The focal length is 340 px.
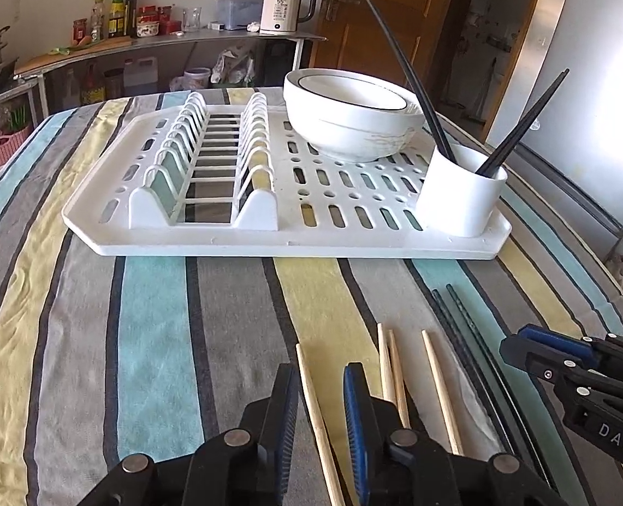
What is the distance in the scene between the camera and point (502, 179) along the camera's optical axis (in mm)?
236

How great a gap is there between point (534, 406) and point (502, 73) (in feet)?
13.314

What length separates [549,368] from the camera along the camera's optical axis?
135mm

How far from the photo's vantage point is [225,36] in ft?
3.334

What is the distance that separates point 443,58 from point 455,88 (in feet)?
1.562

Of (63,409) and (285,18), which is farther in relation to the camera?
(285,18)

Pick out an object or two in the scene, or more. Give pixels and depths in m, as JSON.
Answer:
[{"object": "drying rack", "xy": [273, 238], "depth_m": 0.230}]

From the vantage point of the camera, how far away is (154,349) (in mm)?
164

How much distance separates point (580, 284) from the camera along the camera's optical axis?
27.9cm

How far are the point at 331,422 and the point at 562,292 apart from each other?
266 millimetres

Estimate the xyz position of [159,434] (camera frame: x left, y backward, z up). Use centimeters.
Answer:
(7.3, -13.0, -8.4)

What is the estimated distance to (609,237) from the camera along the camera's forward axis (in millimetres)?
692

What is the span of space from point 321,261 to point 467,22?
147.44 inches

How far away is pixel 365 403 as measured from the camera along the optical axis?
0.089 m

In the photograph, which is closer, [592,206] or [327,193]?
[327,193]

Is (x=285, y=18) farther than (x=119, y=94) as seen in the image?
No

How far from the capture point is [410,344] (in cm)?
19.3

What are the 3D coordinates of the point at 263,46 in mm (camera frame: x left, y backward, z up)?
(245, -1441, 1037)
